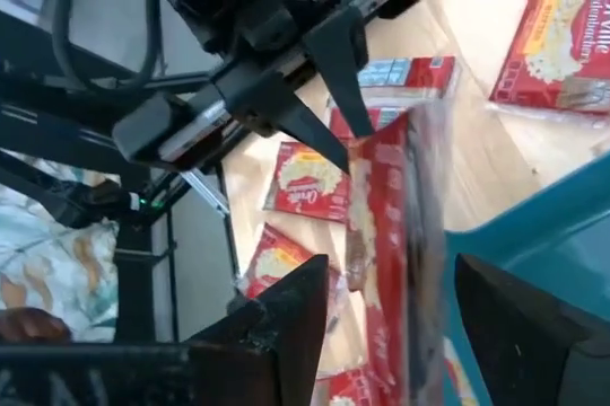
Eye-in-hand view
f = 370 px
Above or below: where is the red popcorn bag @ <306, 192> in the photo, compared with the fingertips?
In the photo, the red popcorn bag @ <306, 192> is above the fingertips.
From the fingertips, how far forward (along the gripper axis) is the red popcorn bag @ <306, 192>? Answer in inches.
It's 14.2 inches.
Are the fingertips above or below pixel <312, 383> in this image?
In the image, the fingertips are above pixel <312, 383>.
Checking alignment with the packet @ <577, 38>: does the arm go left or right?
I'd say right.
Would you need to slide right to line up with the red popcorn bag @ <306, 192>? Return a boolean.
false
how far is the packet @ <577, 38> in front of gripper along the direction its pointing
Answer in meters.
Looks like 0.250 meters.
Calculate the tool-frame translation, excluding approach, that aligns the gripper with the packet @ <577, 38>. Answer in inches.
To center the packet @ <577, 38> on the tool axis, the gripper moves 7.2 inches to the right and 3.2 inches up.
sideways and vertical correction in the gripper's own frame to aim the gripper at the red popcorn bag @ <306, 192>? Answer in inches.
Go 2.9 inches to the left and 3.8 inches down.
